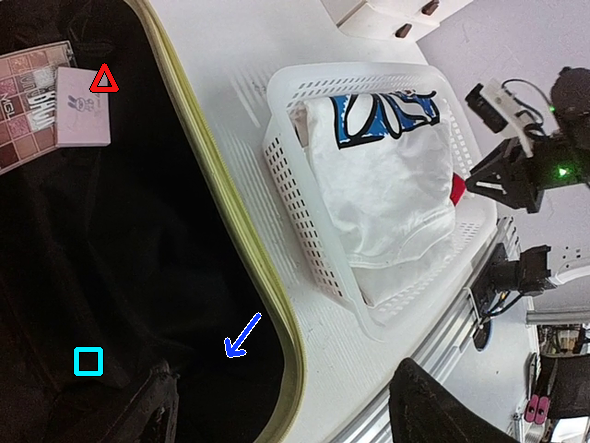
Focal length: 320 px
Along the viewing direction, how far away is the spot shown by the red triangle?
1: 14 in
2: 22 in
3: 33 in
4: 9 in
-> 4
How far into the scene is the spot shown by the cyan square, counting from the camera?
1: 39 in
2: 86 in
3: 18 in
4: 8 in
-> 4
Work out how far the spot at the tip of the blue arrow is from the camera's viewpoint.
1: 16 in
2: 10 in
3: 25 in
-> 2
